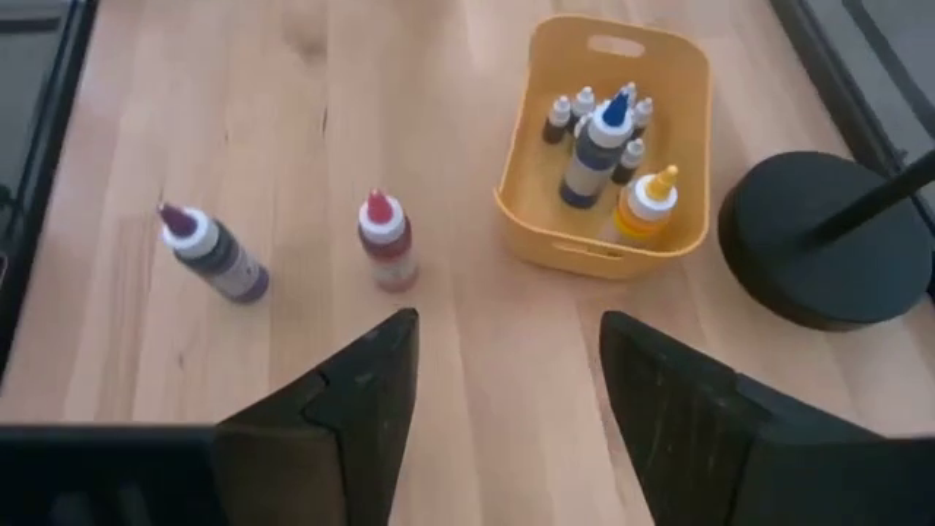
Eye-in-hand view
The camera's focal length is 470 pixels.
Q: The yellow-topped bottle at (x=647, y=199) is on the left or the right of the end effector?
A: Right
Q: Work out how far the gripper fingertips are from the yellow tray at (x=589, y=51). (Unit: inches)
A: 14.6 inches
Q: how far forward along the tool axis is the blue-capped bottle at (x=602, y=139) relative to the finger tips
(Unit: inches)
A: 9.3 inches
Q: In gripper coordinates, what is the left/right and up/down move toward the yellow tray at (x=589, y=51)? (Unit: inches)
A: 3.7 inches to the right / 3.3 inches up
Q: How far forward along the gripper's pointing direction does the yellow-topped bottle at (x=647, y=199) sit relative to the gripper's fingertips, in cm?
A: 19.7 centimeters
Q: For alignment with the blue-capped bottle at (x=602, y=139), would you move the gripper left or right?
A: Right
